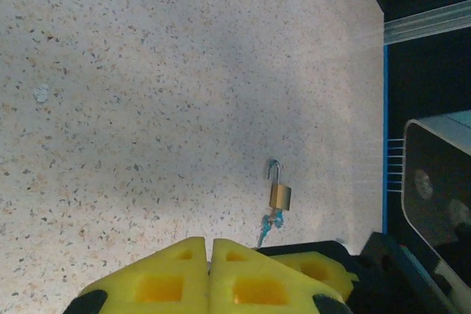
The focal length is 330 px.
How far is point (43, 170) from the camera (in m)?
0.170
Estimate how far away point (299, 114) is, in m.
0.389
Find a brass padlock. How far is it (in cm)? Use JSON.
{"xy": [281, 192], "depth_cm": 33.0}
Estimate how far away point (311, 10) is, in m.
0.429
